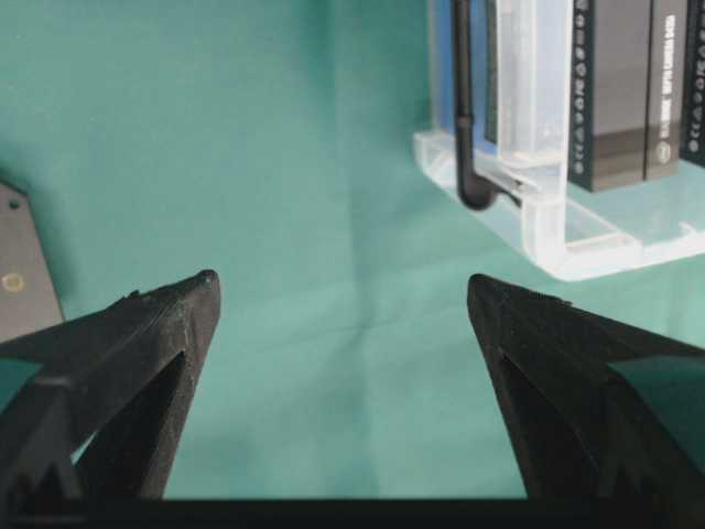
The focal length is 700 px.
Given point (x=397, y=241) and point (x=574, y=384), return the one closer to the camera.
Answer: Point (x=574, y=384).
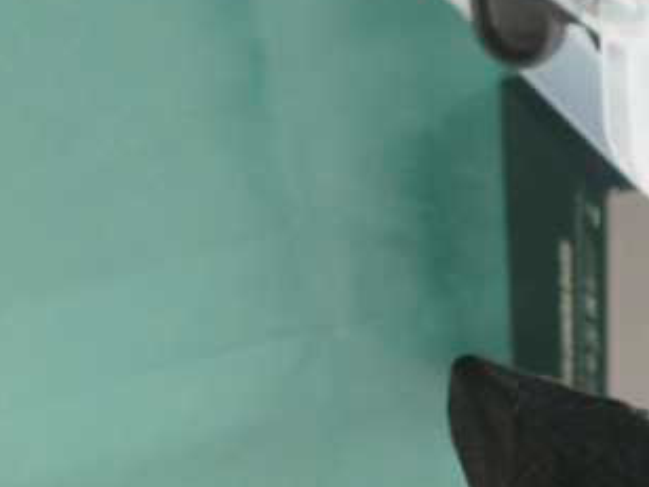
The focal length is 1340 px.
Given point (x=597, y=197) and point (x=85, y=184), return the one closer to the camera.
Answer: Point (x=597, y=197).
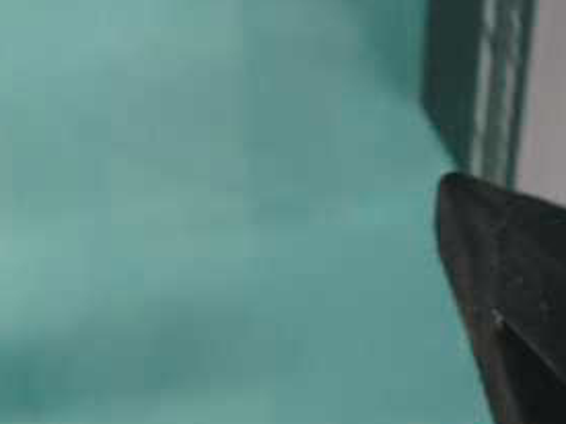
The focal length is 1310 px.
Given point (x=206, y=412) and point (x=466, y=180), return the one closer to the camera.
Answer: Point (x=466, y=180).
